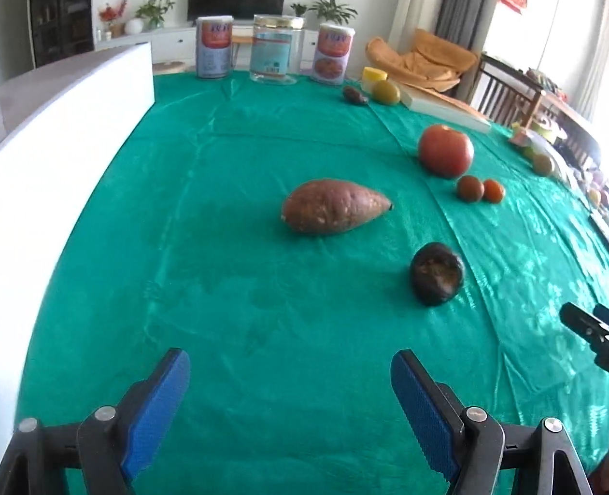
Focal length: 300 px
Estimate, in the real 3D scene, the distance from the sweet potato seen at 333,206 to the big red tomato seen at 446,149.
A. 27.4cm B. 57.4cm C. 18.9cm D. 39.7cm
C

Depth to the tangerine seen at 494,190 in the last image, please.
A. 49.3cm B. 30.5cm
B

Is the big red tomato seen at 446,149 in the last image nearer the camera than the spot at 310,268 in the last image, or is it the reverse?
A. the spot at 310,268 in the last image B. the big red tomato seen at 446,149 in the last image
A

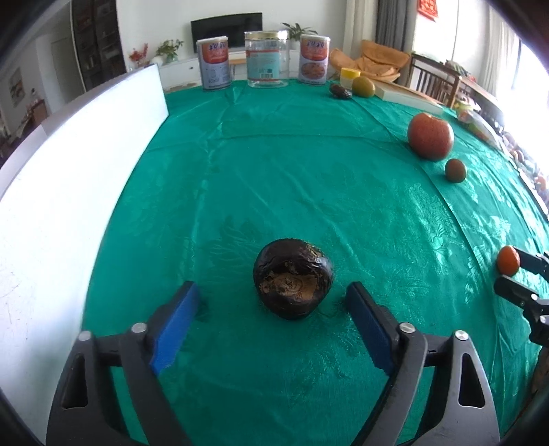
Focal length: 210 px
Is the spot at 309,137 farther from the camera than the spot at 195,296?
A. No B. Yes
B

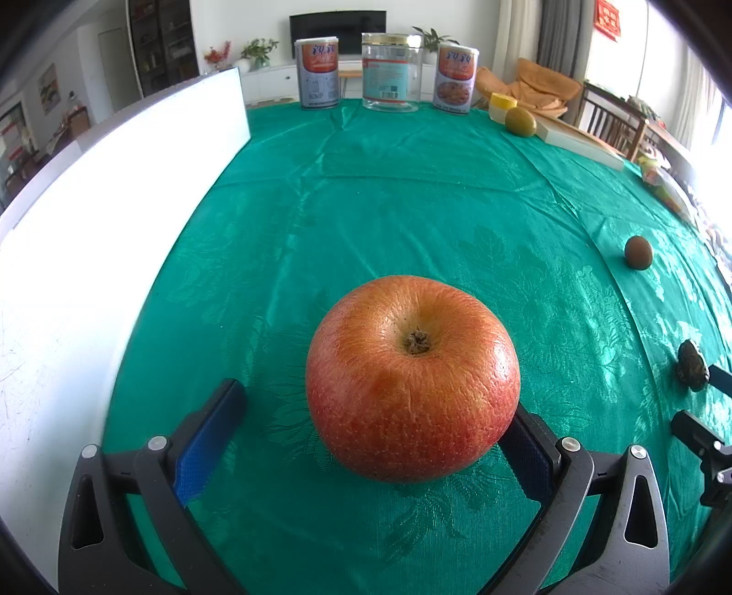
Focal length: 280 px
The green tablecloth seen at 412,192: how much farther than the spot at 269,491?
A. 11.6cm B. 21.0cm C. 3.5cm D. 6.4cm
A

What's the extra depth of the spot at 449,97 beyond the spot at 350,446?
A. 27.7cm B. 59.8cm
A

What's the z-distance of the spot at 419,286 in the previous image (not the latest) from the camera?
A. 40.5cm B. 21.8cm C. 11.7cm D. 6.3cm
C

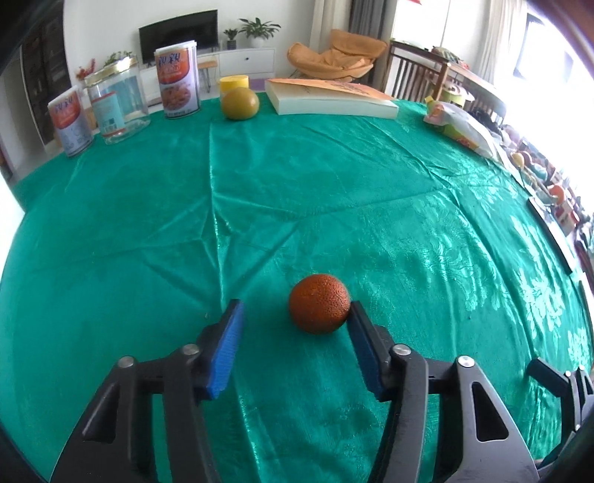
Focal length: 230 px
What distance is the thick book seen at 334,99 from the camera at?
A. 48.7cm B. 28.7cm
B

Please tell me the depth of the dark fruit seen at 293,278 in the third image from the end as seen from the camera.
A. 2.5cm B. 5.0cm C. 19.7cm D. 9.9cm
D

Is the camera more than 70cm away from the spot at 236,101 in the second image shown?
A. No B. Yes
A

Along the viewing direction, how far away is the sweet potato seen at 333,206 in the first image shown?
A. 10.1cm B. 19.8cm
B

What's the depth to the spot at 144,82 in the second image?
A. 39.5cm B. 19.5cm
B

